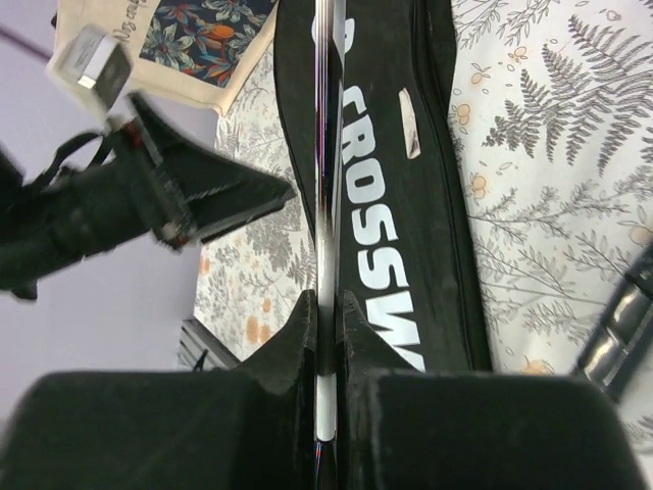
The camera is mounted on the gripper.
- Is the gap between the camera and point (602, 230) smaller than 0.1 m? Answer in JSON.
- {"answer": false}
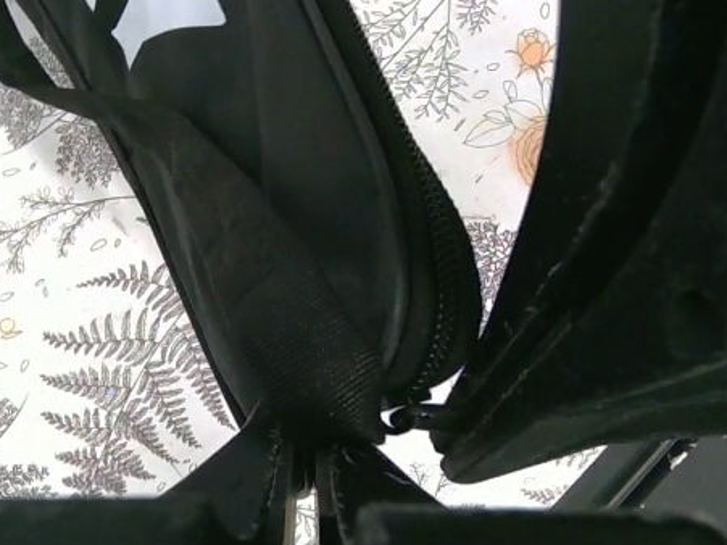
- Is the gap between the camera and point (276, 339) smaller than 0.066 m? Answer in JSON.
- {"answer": false}
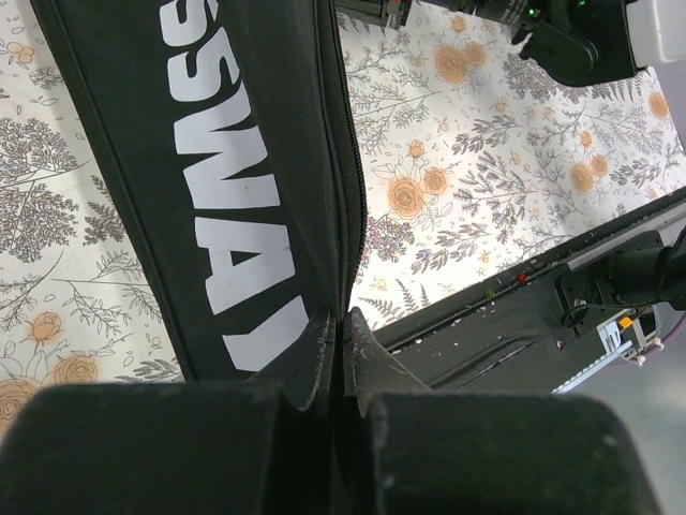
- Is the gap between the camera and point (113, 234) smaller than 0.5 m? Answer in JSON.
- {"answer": true}
